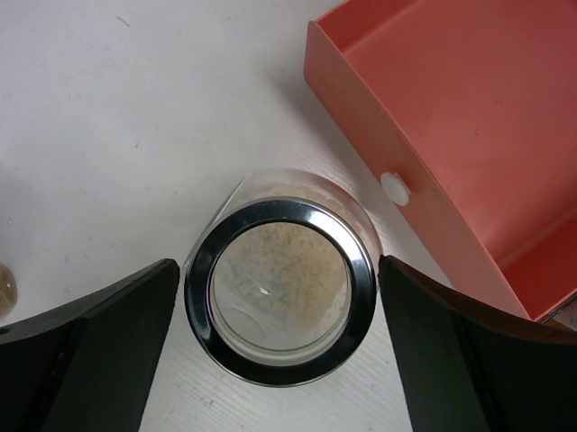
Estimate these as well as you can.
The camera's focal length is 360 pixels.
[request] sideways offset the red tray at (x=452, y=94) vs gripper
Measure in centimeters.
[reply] Right 11.2 cm
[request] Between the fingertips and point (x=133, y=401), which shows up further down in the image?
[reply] Point (x=133, y=401)
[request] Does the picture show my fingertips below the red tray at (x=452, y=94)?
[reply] Yes
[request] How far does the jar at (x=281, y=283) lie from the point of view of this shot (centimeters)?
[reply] 22.9 cm
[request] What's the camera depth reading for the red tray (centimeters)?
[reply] 23.2 cm
